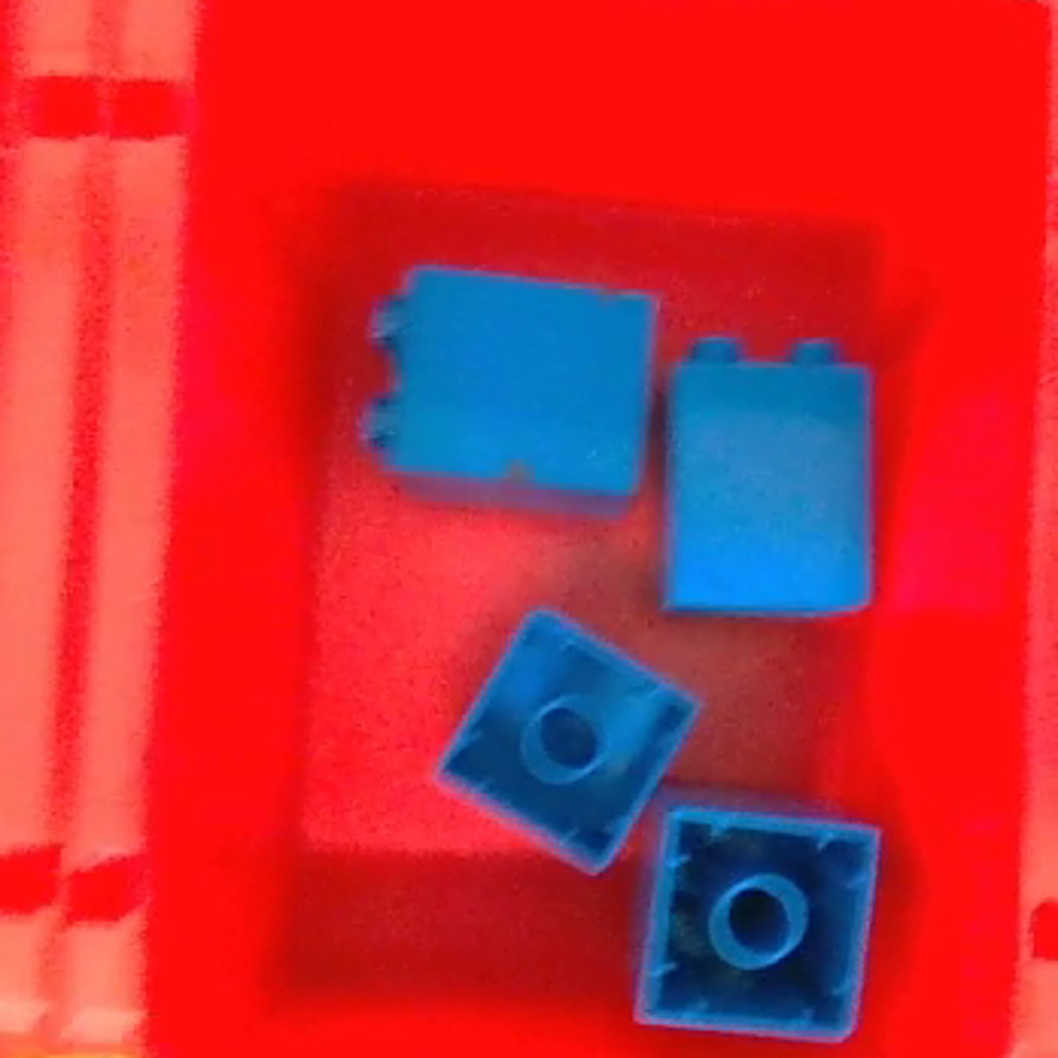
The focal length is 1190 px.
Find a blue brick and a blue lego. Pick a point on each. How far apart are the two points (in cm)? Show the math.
Blue brick: at (761, 892), depth ≈ 18.1 cm
Blue lego: at (567, 746), depth ≈ 19.3 cm
Difference in the image plane ≈ 3.7 cm
Depth difference = 19.3 − 18.1 = 1.2 cm
Straight-line distance = √(difference in the image plane² + depth difference²) = √(3.7² + 1.2²) = 3.9 cm
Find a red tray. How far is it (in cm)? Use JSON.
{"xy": [208, 624], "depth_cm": 14.9}
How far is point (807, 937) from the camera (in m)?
0.18
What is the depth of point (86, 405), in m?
0.13
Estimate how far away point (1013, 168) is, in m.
0.15
